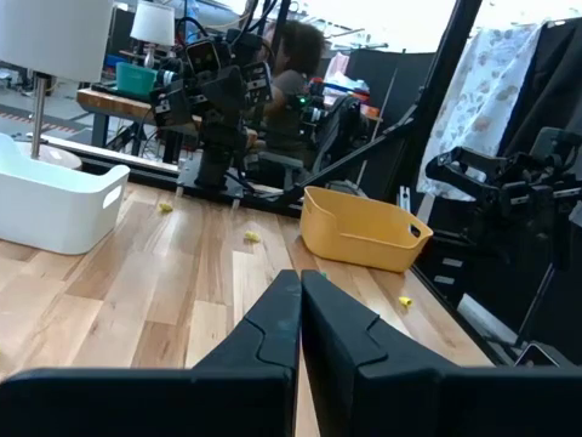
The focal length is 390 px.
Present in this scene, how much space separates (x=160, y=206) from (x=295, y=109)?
1378mm

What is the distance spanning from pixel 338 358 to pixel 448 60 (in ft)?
2.513

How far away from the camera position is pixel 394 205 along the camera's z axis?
31.62 inches

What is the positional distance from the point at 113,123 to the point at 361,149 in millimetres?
1773

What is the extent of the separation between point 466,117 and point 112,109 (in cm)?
216.3

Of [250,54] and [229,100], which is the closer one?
[229,100]

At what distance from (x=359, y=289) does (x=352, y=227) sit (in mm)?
201

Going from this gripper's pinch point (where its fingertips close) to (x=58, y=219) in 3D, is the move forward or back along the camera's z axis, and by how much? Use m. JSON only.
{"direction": "forward", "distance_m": 0.301}

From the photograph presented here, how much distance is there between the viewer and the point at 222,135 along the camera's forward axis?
697 millimetres

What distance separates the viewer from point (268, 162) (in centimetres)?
203.9

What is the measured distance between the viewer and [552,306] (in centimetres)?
231.9

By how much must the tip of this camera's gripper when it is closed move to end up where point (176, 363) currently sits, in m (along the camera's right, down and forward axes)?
(-0.103, 0.106, 0.224)

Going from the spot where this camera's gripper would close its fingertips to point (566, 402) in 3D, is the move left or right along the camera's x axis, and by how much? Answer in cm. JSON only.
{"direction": "right", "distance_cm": 2.2}

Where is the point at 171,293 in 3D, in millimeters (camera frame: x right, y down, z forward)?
(-133, 83, 428)

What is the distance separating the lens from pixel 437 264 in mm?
863

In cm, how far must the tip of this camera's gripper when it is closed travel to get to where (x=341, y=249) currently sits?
51.4

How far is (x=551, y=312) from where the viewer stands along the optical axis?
232.1 centimetres

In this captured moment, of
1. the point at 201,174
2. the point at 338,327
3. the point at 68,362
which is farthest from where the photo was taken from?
the point at 201,174

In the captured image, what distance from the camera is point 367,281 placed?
598 millimetres

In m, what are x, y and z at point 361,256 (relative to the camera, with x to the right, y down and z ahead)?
(0.111, 0.060, 0.629)

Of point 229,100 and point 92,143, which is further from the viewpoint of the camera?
point 92,143

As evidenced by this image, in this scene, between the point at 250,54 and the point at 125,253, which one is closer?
the point at 125,253

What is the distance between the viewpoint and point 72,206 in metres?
0.407

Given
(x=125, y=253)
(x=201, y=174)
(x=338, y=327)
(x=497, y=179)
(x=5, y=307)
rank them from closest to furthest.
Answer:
1. (x=338, y=327)
2. (x=5, y=307)
3. (x=125, y=253)
4. (x=201, y=174)
5. (x=497, y=179)

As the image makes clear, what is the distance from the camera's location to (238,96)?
0.543m

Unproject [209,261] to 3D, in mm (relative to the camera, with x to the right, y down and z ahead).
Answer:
(-109, 57, 518)

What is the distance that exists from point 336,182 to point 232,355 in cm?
81.5
